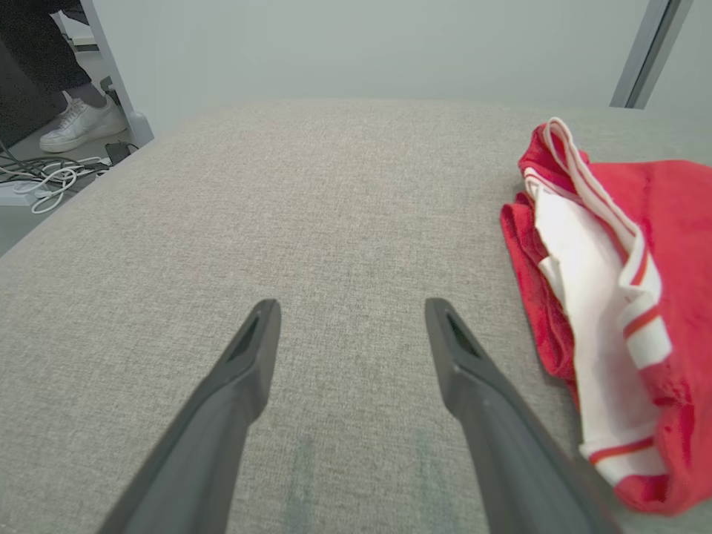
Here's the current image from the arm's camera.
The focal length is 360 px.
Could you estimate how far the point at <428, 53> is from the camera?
64.8 cm
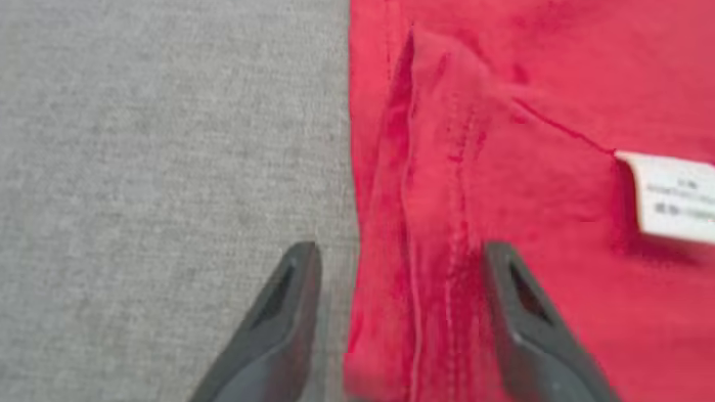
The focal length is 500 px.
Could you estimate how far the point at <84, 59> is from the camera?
16.2 cm
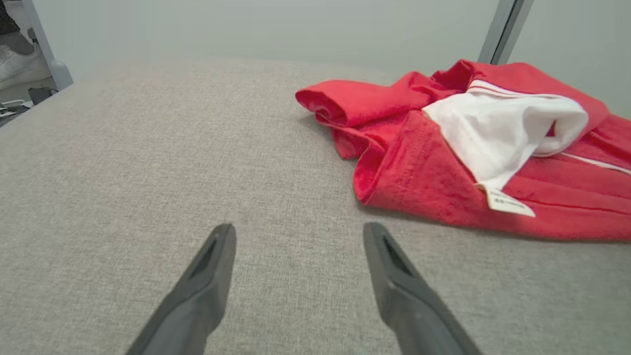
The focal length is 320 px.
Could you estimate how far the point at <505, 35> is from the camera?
69.3 cm
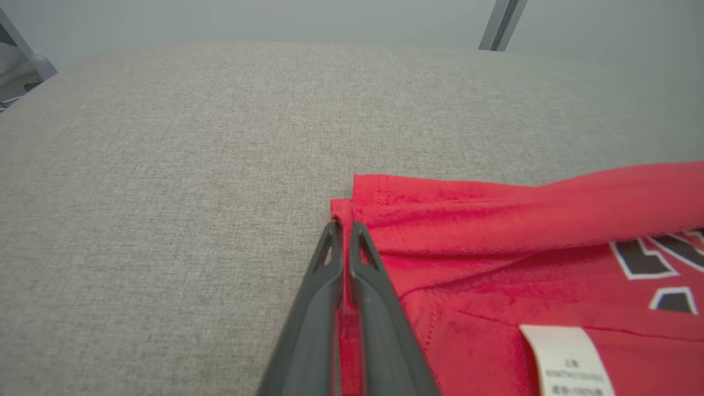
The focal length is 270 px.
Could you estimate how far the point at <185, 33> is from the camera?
52.7 cm
